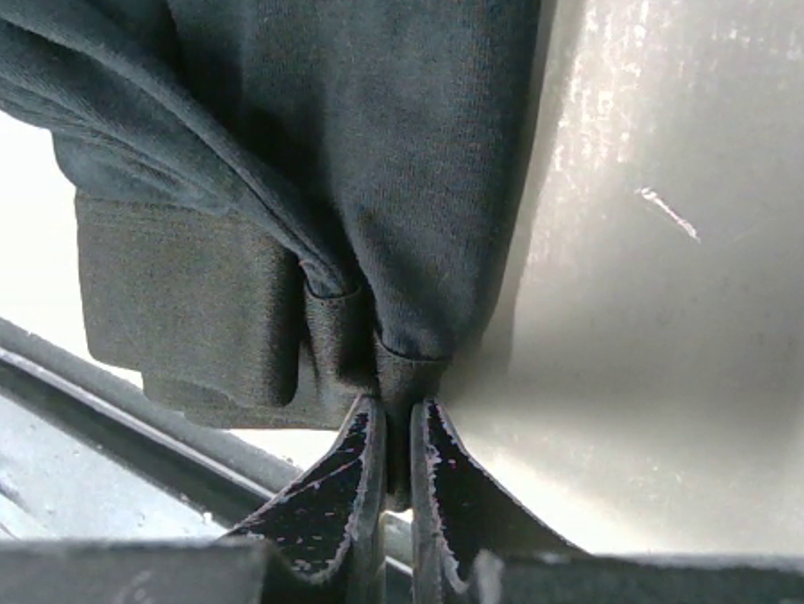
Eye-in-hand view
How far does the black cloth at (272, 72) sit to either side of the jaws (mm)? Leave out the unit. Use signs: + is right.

-23

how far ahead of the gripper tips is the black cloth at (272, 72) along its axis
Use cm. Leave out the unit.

3.3

